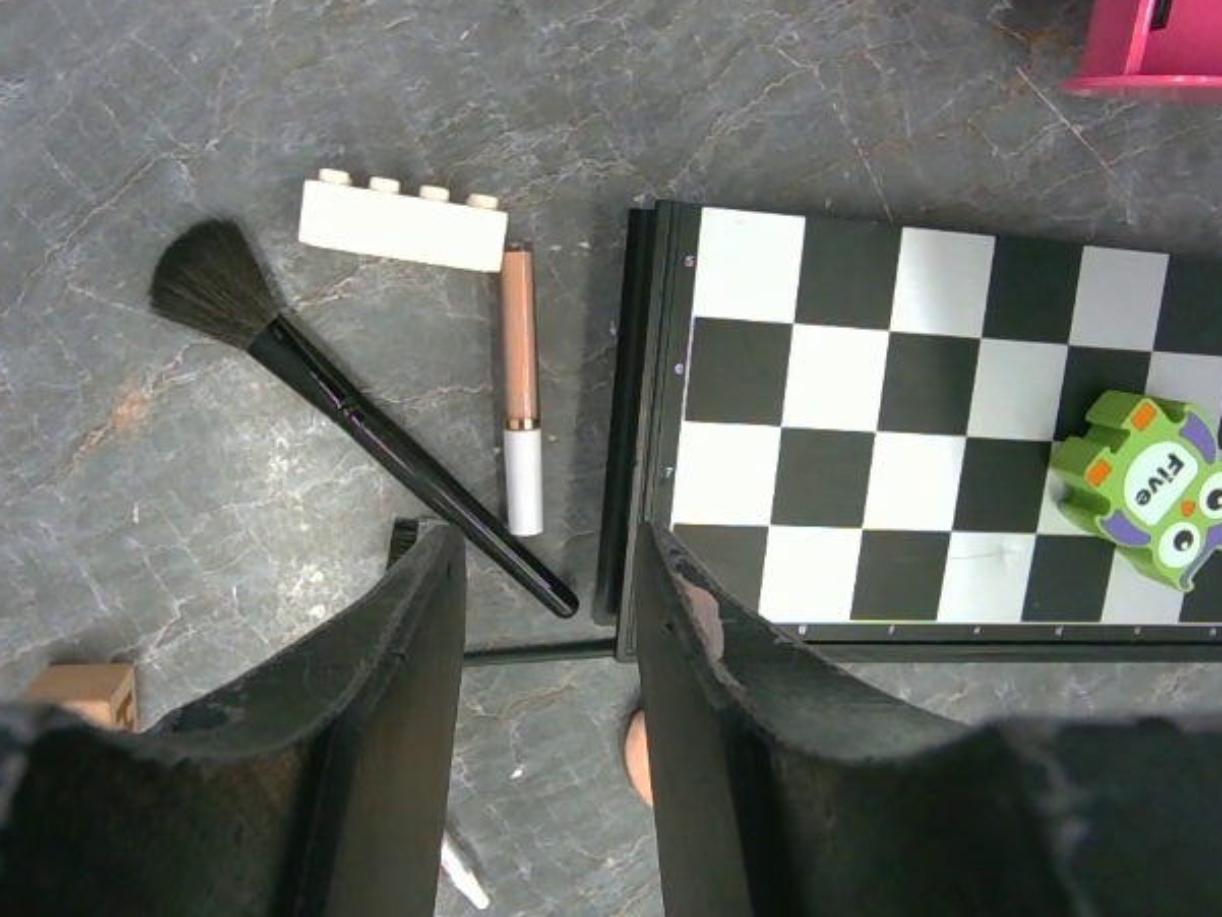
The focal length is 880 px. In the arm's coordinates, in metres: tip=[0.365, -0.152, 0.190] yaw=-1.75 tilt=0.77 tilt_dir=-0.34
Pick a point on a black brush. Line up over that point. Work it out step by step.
Black brush: pixel (356, 409)
Where the gripper would land: (478, 421)
Offset right in the image ≈ -0.043 m
Offset up in the image ≈ 0.006 m
Image right, in the arm's axes = (cos(yaw), sin(yaw)) = (cos(-1.75), sin(-1.75)) = (-0.178, -0.984)
Image up, in the arm's axes = (-sin(yaw), cos(yaw)) = (0.984, -0.178)
Move = offset right × image right + offset up × image up = -0.043 × (-0.178, -0.984) + 0.006 × (0.984, -0.178) = (0.014, 0.041) m
New position = tip + move = (0.365, -0.152) + (0.014, 0.041) = (0.379, -0.111) m
Length of the move = √(0.014² + 0.041²) = 0.043 m
Lined up to begin with (within 0.02 m)? 0.043 ≥ 0.02, so no
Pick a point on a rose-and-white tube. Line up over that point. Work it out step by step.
Rose-and-white tube: pixel (517, 409)
Where the gripper would land: (478, 421)
Offset right in the image ≈ 0.012 m
Offset up in the image ≈ 0.005 m
Image right, in the arm's axes = (cos(yaw), sin(yaw)) = (cos(-1.75), sin(-1.75)) = (-0.178, -0.984)
Image up, in the arm's axes = (-sin(yaw), cos(yaw)) = (0.984, -0.178)
Move = offset right × image right + offset up × image up = 0.012 × (-0.178, -0.984) + 0.005 × (0.984, -0.178) = (0.003, -0.013) m
New position = tip + move = (0.365, -0.152) + (0.003, -0.013) = (0.368, -0.165) m
Length of the move = √(0.003² + (-0.013)²) = 0.013 m
Lined up to begin with (within 0.02 m)? 0.013 < 0.02, so yes
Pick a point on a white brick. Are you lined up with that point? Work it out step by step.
White brick: pixel (401, 218)
Where the gripper would land: (478, 421)
Offset right in the image ≈ -0.026 m
Offset up in the image ≈ 0.069 m
Image right, in the arm's axes = (cos(yaw), sin(yaw)) = (cos(-1.75), sin(-1.75)) = (-0.178, -0.984)
Image up, in the arm's axes = (-sin(yaw), cos(yaw)) = (0.984, -0.178)
Move = offset right × image right + offset up × image up = -0.026 × (-0.178, -0.984) + 0.069 × (0.984, -0.178) = (0.073, 0.013) m
New position = tip + move = (0.365, -0.152) + (0.073, 0.013) = (0.438, -0.139) m
Length of the move = √(0.073² + 0.013²) = 0.074 m
Lined up (within 0.02 m)? 0.074 ≥ 0.02, so no
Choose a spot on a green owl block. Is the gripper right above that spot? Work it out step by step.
Green owl block: pixel (1151, 486)
Where the gripper would land: (478, 421)
Offset right in the image ≈ 0.234 m
Offset up in the image ≈ -0.024 m
Image right, in the arm's axes = (cos(yaw), sin(yaw)) = (cos(-1.75), sin(-1.75)) = (-0.178, -0.984)
Image up, in the arm's axes = (-sin(yaw), cos(yaw)) = (0.984, -0.178)
Move = offset right × image right + offset up × image up = 0.234 × (-0.178, -0.984) + (-0.024) × (0.984, -0.178) = (-0.065, -0.226) m
New position = tip + move = (0.365, -0.152) + (-0.065, -0.226) = (0.300, -0.378) m
Length of the move = √((-0.065)² + (-0.226)²) = 0.235 m
Lined up (within 0.02 m)? 0.235 ≥ 0.02, so no
